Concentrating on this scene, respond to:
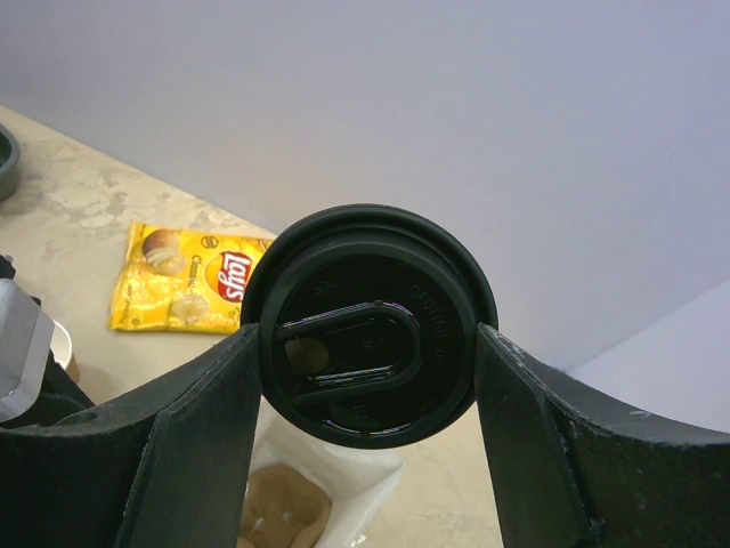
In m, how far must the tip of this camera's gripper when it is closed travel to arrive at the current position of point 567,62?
0.39

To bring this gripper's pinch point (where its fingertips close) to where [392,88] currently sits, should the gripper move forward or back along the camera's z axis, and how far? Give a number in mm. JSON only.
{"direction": "forward", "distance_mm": 335}

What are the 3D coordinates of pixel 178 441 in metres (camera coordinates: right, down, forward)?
(-0.030, 0.024, 0.068)

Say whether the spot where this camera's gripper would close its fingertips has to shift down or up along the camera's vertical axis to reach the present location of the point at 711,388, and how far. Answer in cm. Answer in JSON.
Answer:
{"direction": "down", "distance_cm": 9.6}

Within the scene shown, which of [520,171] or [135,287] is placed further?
[135,287]

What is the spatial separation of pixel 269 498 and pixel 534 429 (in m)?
0.51

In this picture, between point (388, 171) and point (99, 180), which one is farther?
point (99, 180)

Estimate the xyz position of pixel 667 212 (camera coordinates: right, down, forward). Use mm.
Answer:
(321, -74, 485)

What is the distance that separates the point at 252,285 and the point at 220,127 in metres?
0.53

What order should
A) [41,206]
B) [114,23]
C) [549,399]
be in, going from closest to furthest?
[549,399] → [114,23] → [41,206]

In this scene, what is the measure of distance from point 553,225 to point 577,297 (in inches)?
5.25

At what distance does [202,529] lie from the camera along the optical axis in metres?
0.08

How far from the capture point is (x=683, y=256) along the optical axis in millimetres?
516

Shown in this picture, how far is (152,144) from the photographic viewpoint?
671 mm

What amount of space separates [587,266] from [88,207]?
710mm

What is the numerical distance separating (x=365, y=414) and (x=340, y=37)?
43.2 cm

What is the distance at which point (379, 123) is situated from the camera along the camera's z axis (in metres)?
0.52

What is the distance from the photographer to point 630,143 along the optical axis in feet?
1.46

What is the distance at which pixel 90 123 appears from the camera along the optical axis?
681 millimetres

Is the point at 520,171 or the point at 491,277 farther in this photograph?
the point at 491,277

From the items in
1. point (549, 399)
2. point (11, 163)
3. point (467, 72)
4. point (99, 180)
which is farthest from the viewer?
point (99, 180)

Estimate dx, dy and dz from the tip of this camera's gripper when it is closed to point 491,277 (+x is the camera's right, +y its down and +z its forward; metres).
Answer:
(0.170, -0.022, 0.498)

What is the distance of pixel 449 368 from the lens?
14.1 centimetres

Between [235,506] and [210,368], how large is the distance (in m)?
0.03

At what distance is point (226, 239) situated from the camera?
0.67 m

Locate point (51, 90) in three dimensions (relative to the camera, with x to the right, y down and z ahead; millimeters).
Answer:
(-476, -281, 655)

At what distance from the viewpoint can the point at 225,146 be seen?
62.6 centimetres
